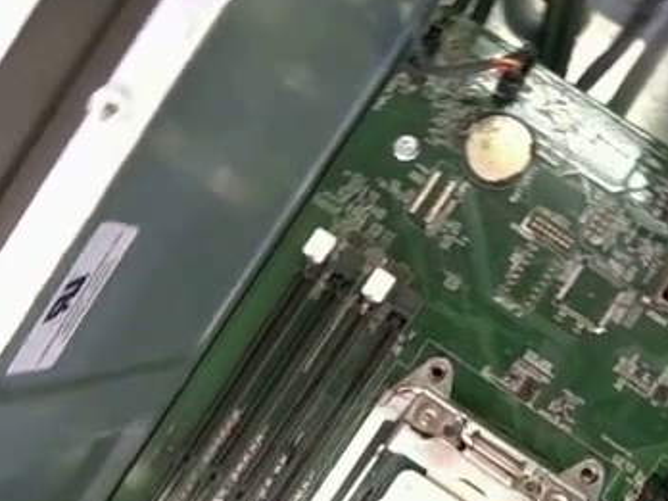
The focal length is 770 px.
1. Who's farther from the camera here, the surface at (68, 41) or the surface at (617, 317)?
the surface at (617, 317)
